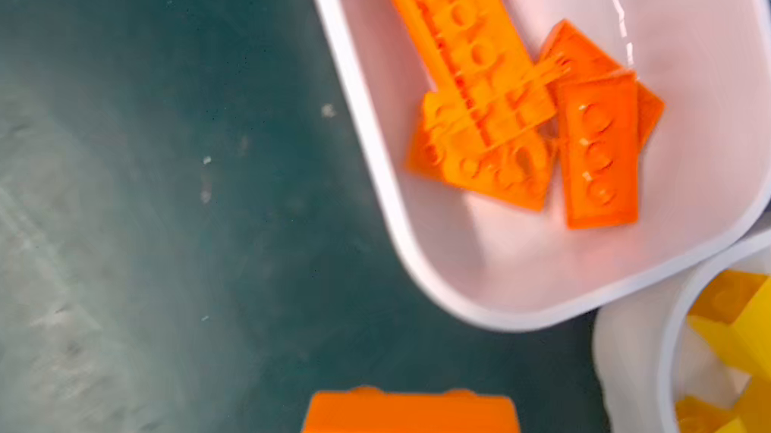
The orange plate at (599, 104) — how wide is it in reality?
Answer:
approximately 4 cm
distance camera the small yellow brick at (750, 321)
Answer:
approximately 24 cm
